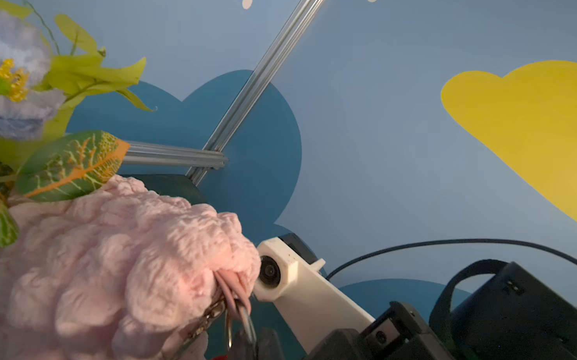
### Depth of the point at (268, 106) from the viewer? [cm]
66.7

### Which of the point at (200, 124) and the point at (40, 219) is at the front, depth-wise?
point at (40, 219)

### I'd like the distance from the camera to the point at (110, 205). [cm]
13.5

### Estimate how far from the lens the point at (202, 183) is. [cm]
73.0

